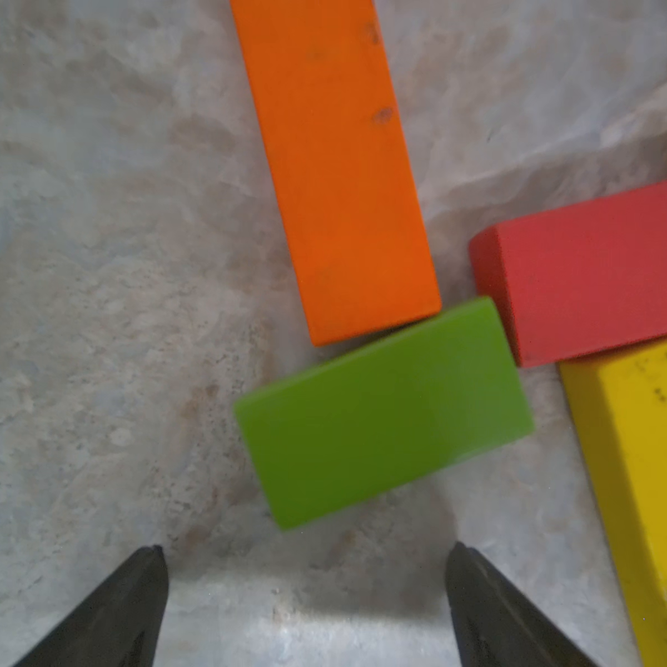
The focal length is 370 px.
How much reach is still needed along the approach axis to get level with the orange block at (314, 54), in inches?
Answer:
1.2
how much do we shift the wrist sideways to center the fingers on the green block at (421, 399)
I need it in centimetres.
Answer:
right: 2.3
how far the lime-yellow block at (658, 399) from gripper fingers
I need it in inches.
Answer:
3.4
